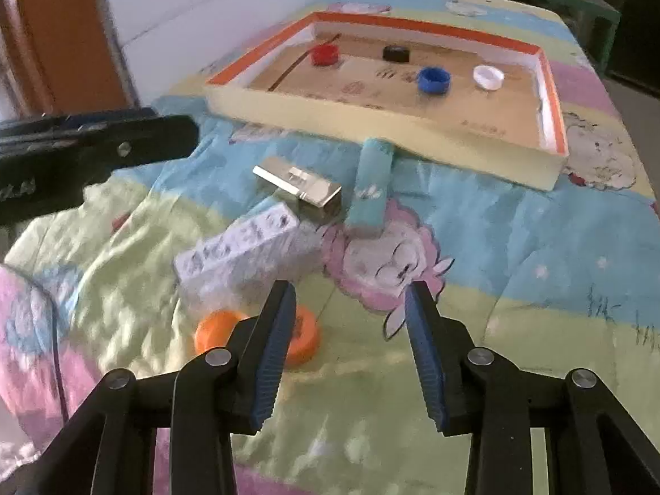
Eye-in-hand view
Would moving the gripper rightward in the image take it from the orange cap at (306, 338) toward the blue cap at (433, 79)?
yes

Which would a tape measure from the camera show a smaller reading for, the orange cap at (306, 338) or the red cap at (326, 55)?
the orange cap

